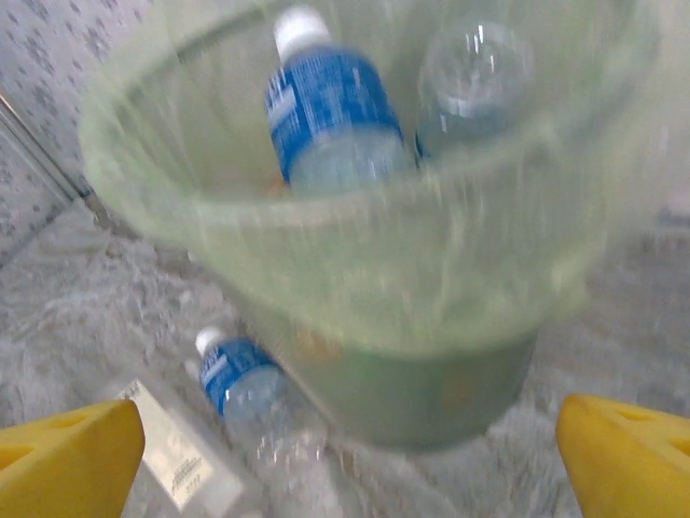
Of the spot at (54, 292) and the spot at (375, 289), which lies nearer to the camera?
The spot at (375, 289).

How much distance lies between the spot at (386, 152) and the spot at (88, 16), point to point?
Approximately 522 mm.

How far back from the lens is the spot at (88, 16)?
Approximately 505 mm.

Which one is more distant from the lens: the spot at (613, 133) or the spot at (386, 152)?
The spot at (386, 152).

